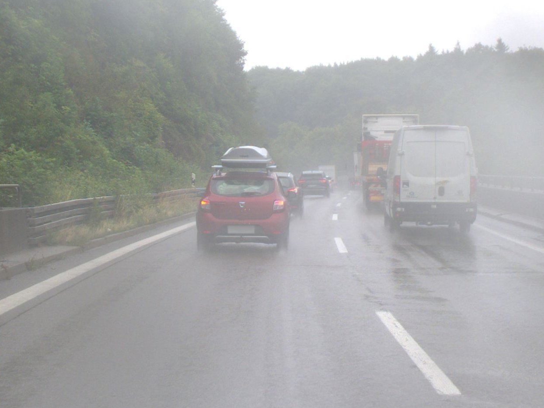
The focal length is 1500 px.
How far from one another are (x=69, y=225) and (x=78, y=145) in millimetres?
21467

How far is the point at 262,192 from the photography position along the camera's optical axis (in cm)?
2678

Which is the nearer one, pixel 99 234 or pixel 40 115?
pixel 99 234

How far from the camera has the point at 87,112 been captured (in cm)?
5462

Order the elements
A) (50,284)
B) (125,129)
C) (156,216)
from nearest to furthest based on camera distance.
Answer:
(50,284) < (156,216) < (125,129)

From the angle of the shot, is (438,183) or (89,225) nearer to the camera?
(89,225)

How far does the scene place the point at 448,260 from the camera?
3432 centimetres

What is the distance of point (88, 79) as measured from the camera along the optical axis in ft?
209

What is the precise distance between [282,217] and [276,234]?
13.7 inches

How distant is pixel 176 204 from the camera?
45.6 m

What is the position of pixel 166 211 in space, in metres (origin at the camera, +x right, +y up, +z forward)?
(-2.78, -0.21, 39.40)

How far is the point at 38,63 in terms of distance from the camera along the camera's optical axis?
169 feet

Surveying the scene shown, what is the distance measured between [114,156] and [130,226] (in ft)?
65.4

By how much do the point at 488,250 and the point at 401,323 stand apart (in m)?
19.5

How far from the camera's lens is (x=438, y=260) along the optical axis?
113 ft

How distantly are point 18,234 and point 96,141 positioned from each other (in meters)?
27.9

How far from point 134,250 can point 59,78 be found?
27783mm

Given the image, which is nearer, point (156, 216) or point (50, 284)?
point (50, 284)

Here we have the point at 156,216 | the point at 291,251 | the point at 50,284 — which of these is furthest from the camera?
the point at 156,216

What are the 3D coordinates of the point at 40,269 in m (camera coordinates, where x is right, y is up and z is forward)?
(-3.40, -0.95, 21.94)

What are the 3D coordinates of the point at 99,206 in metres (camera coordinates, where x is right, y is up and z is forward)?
(-3.81, -0.05, 32.92)

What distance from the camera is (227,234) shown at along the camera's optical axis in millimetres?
26659

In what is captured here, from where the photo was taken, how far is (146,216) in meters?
37.0
